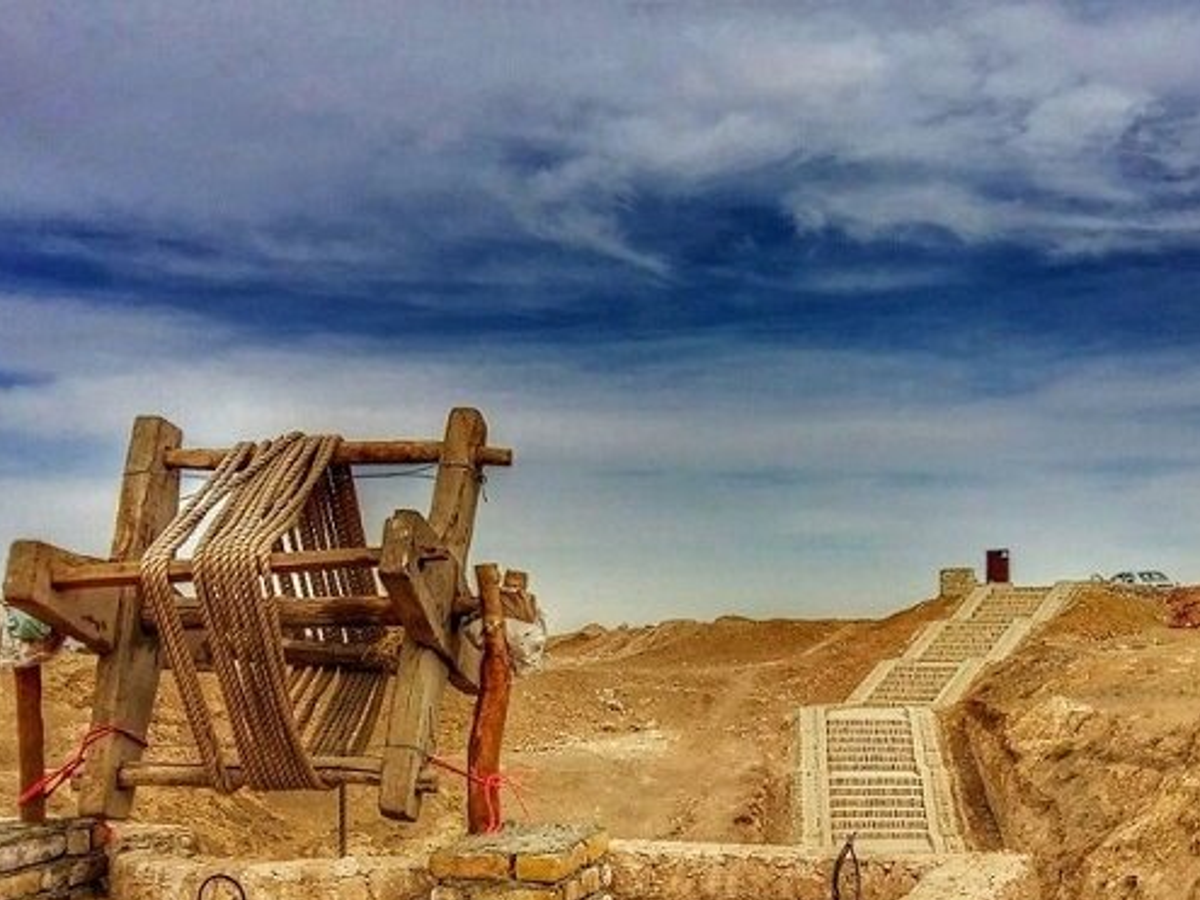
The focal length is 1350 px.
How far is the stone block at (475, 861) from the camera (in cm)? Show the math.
Endpoints: (427, 863), (512, 865)
True size ≈ 37.5 cm
Apparent size = √((512 - 427)² + (865 - 863)²) = 85 px
Depth = focal length × true size / apparent size = 1350 × 37.5 / 85 = 595.6 cm
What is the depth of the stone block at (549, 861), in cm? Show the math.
Endpoints: (513, 871), (585, 860)
True size ≈ 31.7 cm
Apparent size = √((585 - 513)² + (871 - 860)²) = 73 px
Depth = focal length × true size / apparent size = 1350 × 31.7 / 73 = 586.2 cm
